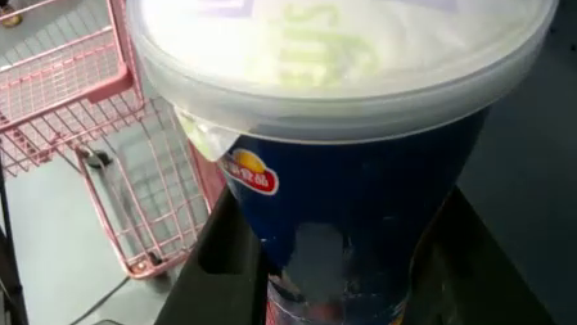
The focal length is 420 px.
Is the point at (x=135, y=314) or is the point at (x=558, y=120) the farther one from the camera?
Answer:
The point at (x=135, y=314).
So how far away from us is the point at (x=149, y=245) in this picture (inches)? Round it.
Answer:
48 inches.
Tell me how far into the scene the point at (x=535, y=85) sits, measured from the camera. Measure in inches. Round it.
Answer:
13 inches.
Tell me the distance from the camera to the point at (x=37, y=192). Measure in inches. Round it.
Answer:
53 inches.
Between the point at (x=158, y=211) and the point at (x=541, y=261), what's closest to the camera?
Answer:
The point at (x=541, y=261).
